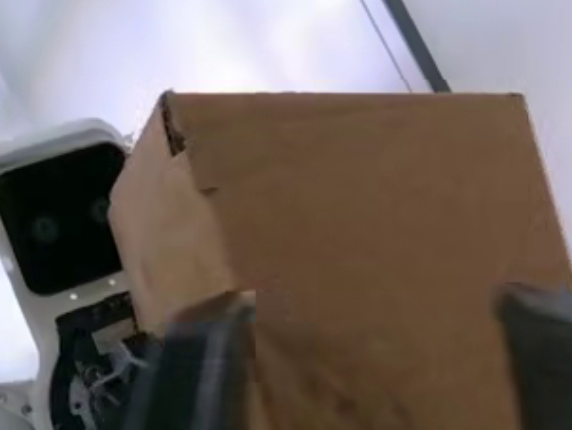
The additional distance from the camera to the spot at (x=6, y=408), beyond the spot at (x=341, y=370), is 142 mm.
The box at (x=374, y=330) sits 119 mm from the camera.
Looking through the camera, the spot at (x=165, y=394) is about 71 mm away.
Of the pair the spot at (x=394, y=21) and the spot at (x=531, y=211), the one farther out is the spot at (x=394, y=21).
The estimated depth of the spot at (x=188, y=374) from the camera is 74 mm.
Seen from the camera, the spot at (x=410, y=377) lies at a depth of 120 mm.
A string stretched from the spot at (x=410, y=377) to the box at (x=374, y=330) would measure 11 mm.
